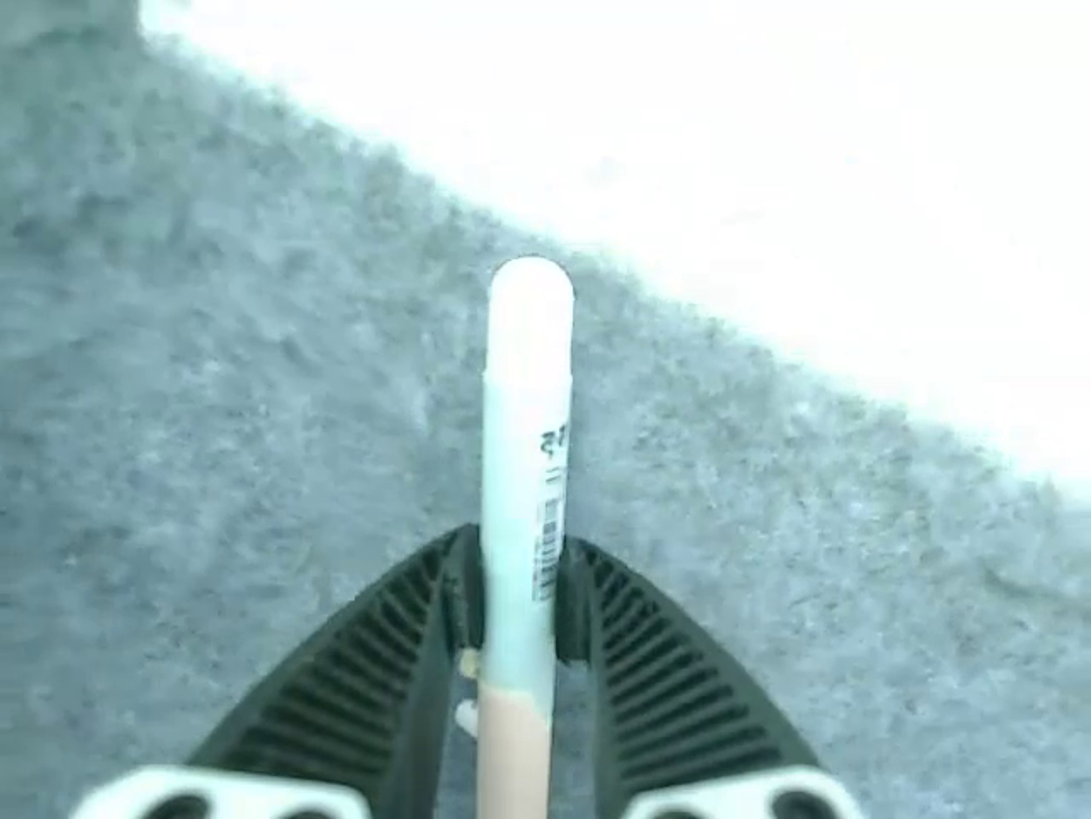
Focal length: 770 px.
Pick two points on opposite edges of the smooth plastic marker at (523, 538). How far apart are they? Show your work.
Physical size ≈ 1.3 cm
Edge pixels: (481, 537), (561, 539)
Size in pixels = √((561 - 481)² + (539 - 537)²) = 80 px
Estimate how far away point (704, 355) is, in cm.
13.9
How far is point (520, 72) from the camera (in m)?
0.13
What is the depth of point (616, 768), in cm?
8.1
